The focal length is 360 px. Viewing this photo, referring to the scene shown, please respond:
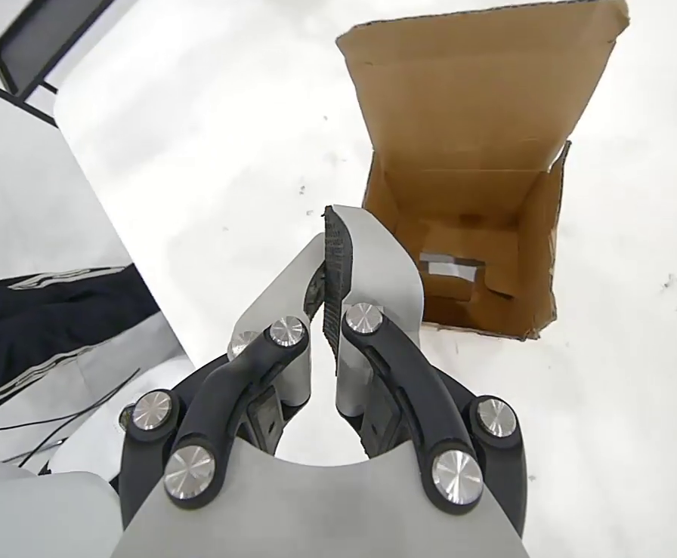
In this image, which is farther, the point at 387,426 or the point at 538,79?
the point at 538,79

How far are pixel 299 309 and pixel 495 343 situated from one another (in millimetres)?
181

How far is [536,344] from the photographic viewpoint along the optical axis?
0.764 feet

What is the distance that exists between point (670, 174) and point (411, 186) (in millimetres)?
179

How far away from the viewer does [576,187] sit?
0.772 feet

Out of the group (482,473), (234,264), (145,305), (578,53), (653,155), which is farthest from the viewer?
(145,305)

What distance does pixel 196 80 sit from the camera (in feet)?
1.119

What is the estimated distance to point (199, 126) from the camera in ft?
1.095

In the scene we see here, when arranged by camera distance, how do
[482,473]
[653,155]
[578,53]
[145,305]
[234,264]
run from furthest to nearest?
[145,305]
[234,264]
[653,155]
[578,53]
[482,473]

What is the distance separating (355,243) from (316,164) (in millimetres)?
207

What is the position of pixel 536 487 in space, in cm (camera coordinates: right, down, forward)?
(11.5, 12.4, 22.5)

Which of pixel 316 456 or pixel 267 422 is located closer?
pixel 267 422

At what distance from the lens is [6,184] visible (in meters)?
1.438

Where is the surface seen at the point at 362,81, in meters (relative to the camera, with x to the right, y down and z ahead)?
(0.006, -0.070, 0.122)

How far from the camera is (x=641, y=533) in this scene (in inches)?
8.13

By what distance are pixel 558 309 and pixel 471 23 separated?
0.642 feet

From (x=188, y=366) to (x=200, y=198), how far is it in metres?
0.479

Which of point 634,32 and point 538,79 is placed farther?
point 634,32

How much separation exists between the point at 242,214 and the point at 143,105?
0.188 metres

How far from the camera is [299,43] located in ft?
1.015

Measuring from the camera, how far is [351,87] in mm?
290

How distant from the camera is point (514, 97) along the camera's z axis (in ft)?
0.373

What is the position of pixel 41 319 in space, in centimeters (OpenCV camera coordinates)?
(-65.2, 9.2, 77.8)
